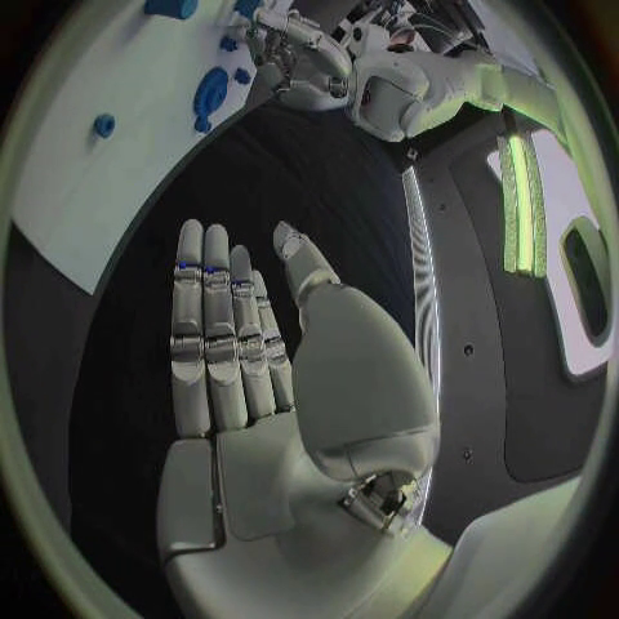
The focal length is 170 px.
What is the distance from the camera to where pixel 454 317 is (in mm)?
1193

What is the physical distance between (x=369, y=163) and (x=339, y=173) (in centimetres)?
70.1

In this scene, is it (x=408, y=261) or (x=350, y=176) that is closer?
(x=350, y=176)

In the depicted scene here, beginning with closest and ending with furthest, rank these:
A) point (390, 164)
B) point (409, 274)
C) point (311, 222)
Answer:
point (311, 222) < point (409, 274) < point (390, 164)

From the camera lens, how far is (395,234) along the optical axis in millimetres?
1475

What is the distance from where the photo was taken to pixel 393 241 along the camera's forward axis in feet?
4.67

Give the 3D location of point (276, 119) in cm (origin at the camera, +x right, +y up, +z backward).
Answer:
(-17.7, 96.3, -84.3)

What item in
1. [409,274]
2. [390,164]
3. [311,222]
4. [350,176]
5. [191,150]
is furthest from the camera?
[390,164]

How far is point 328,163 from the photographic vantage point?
3.448ft

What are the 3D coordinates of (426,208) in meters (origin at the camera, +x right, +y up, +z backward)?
(1.513, 1.012, -1.720)

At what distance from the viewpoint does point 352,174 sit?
47.97 inches

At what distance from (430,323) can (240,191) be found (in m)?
1.64

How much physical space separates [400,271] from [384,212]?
1.543ft

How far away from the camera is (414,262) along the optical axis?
5.205ft

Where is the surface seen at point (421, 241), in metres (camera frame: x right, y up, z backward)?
(1.299, 0.608, -1.638)

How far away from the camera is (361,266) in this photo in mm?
1057

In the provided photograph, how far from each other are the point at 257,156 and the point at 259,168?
6.4 centimetres

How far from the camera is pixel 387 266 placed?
1260 mm

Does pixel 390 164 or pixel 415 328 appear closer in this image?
pixel 415 328

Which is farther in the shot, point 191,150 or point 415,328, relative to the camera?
point 415,328

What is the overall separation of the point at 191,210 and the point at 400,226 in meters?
1.84

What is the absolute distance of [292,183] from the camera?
2.702ft

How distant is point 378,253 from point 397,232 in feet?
1.82
